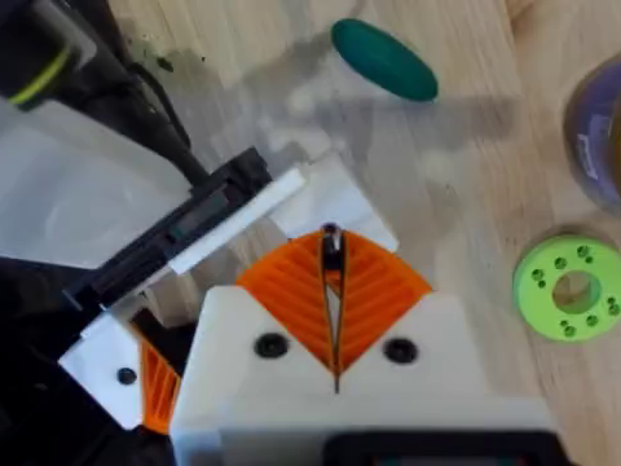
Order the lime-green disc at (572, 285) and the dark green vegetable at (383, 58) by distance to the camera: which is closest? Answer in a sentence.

The dark green vegetable sits closer.

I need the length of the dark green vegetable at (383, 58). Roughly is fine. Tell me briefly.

close to 9 centimetres

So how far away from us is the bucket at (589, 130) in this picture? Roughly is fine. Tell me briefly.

Approximately 32 centimetres.

